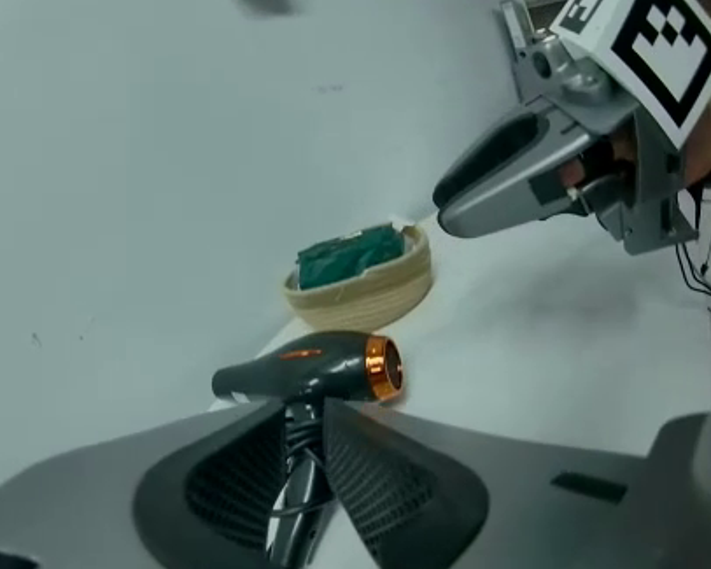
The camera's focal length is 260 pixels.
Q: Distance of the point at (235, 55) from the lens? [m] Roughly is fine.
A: 0.28 m
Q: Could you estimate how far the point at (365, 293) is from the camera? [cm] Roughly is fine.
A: 33 cm
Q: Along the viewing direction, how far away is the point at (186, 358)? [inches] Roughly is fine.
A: 13 in
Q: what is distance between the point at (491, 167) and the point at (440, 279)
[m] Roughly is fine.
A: 0.22 m
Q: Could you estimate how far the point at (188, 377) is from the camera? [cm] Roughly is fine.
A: 34 cm
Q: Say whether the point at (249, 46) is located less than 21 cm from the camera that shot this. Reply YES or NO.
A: NO
